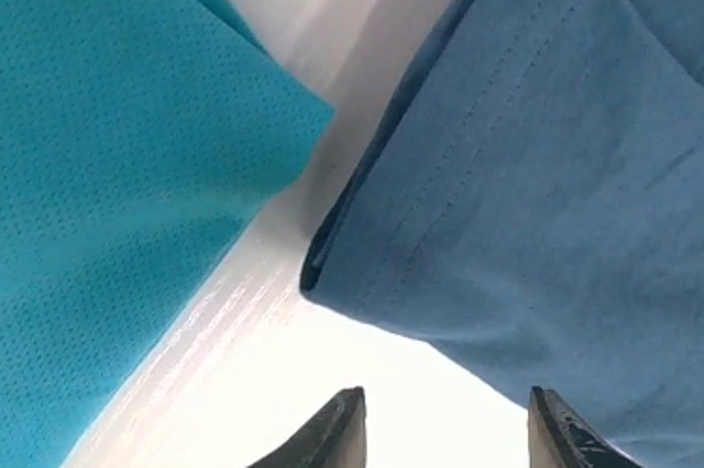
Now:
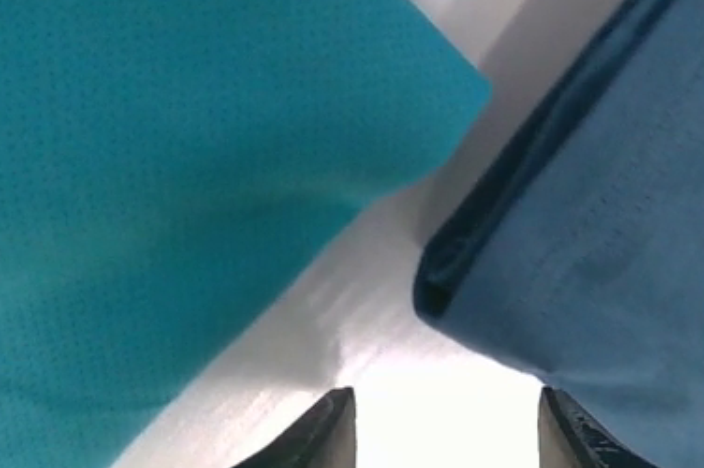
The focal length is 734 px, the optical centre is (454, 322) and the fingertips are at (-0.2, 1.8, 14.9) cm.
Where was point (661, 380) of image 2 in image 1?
[524, 333]
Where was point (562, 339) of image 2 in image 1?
[425, 303]
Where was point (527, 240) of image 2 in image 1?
[375, 219]
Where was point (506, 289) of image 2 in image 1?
[365, 263]
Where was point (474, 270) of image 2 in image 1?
[334, 249]
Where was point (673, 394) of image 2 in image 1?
[536, 344]
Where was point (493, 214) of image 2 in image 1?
[347, 201]
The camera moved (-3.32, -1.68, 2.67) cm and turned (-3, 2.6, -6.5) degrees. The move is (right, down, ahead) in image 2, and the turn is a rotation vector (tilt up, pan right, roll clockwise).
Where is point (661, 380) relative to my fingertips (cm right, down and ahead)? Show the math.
In image 1: (524, 333)
Lens distortion: small
Without the rotation = (524, 333) rotated by (3, -2.6, 6.5) degrees = (491, 301)
Parallax in x = 491 - 661 = -170 px
Pixels from centre = 491 - 454 = 37 px
Depth = (focal length * move right - pixels from centre * move ahead) / parallax = (734 * (-3.32) - 37 * 2.67) / (-170) = (-2436.88 - 98.79) / (-170) = -2535.67 / (-170) = 14.9 cm
Right of the camera = (x - centre x) * depth / focal length = (661 - 454) * 14.9 / 734 = 4.2 cm
Down from the camera = (y - centre y) * depth / focal length = (380 - 322) * 14.9 / 734 = 1.2 cm
Offset = (right, down, depth) - fingertips = (4.2, 1.2, 14.9) - (-0.2, 1.8, 14.9) = (4.4, -0.6, 0.0) cm
Would the fingertips close on that exact spot? maybe
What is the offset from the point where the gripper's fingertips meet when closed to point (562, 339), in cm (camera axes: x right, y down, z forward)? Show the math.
In image 1: (425, 303)
Lens distortion: small
Without the rotation = (425, 303) rotated by (3, -2.6, 6.5) degrees = (396, 259)
Parallax in x = 396 - 562 = -166 px
Pixels from centre = 396 - 454 = -58 px
Depth = (focal length * move right - pixels from centre * move ahead) / parallax = (734 * (-3.32) - (-58) * 2.67) / (-166) = (-2436.88 - (-154.86)) / (-166) = -2282.02 / (-166) = 13.7 cm
Right of the camera = (x - centre x) * depth / focal length = (562 - 454) * 13.7 / 734 = 2.0 cm
Down from the camera = (y - centre y) * depth / focal length = (339 - 322) * 13.7 / 734 = 0.3 cm
Offset = (right, down, depth) - fingertips = (2.0, 0.3, 13.7) - (-0.2, 1.8, 14.9) = (2.2, -1.5, -1.2) cm
Would the fingertips close on that exact spot? no
